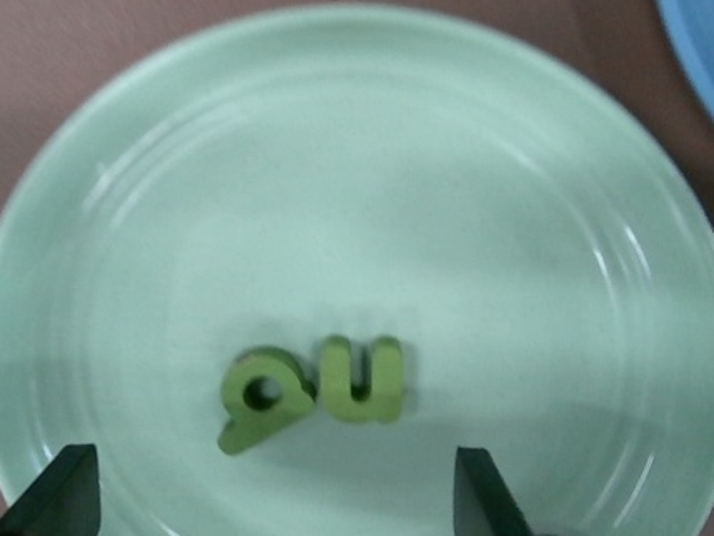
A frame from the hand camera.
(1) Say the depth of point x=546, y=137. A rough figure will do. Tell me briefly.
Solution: About 6 inches.
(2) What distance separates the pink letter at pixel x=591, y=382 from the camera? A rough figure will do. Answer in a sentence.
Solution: I'd need a view that shows the pink letter, and this one doesn't.
